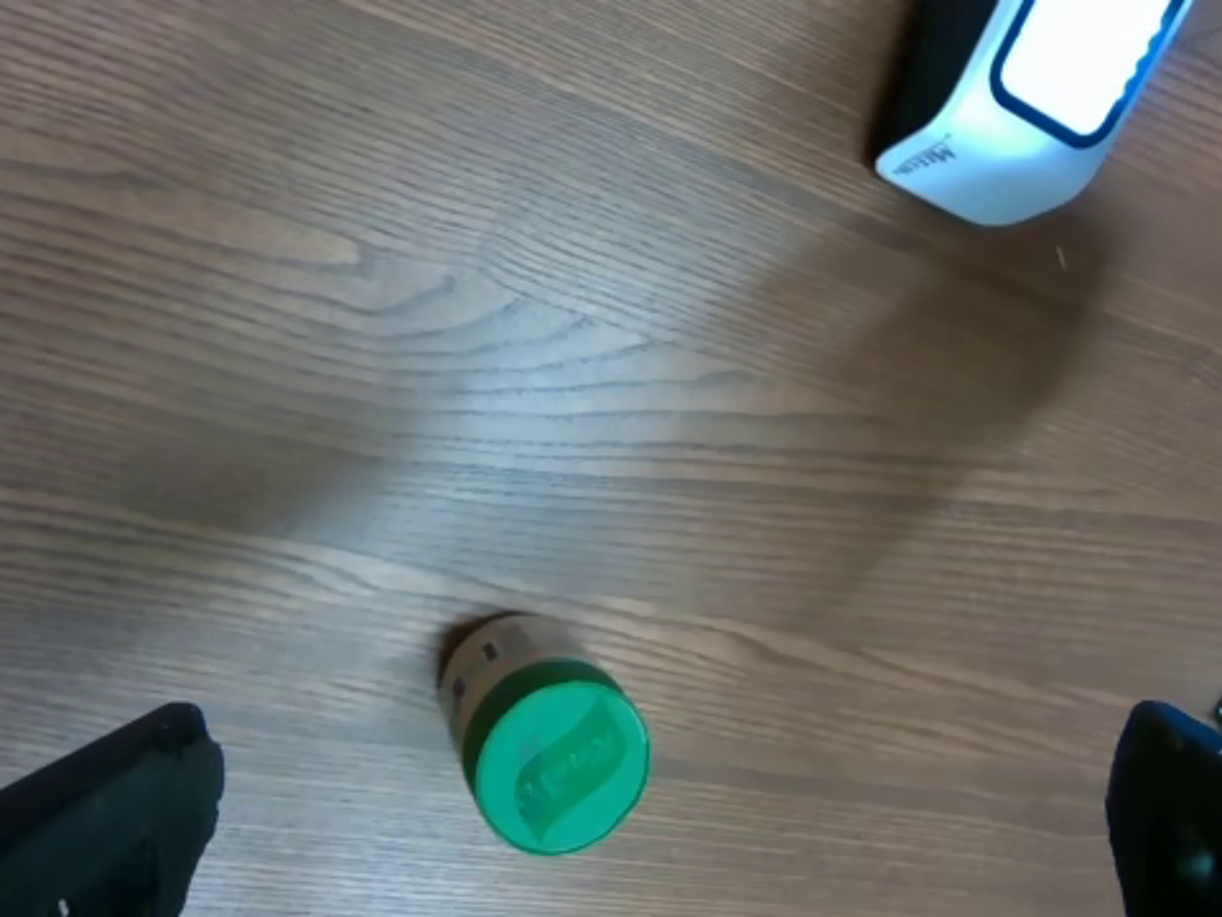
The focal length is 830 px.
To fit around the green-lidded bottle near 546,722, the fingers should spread 0.061 metres.
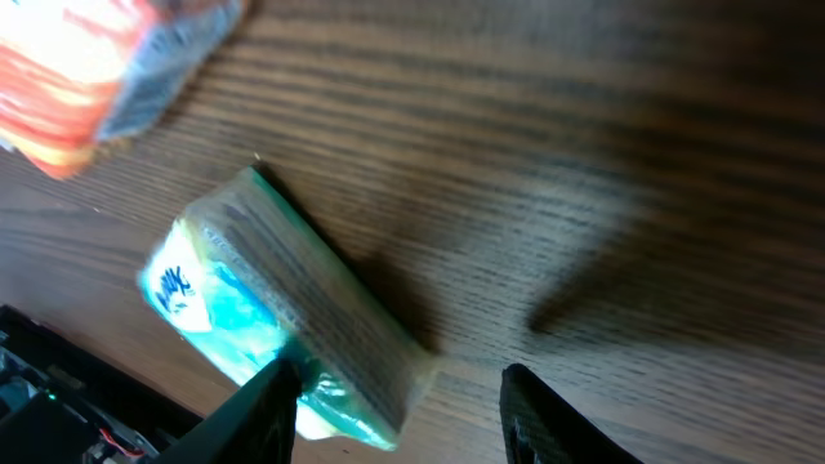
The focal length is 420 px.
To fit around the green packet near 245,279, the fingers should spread 0.043 metres.
